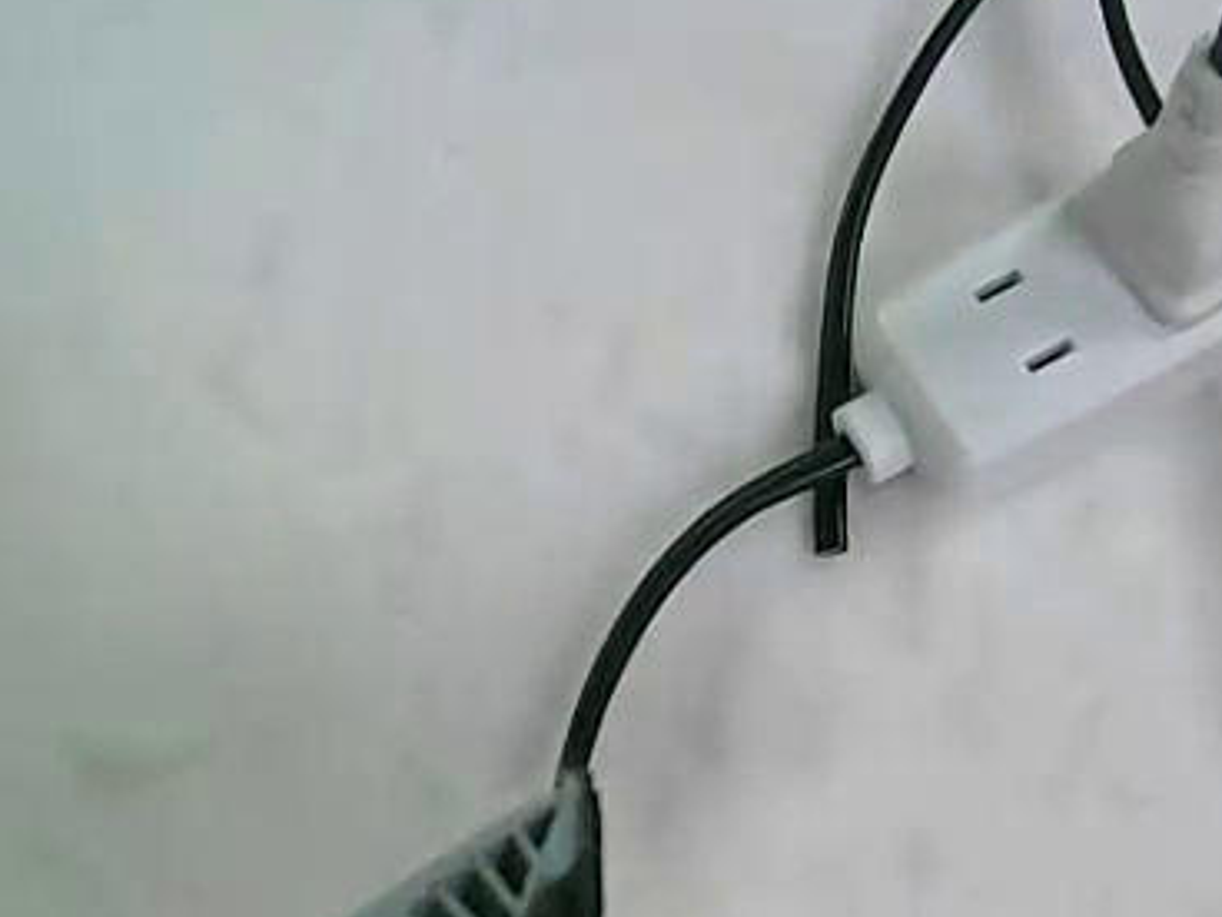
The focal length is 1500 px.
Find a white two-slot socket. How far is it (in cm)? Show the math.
Location: (1007, 360)
Edges: (1004, 231), (1118, 422)
Apparent span = sqrt((1118 - 1004)**2 + (422 - 231)**2) = 222 px
True span ~ 2.9 cm
Depth = focal length * true span / apparent span = 1500 * 2.9 / 222 = 19.6 cm
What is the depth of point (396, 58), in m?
0.233
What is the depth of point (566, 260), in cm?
22.0
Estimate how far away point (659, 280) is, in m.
0.218
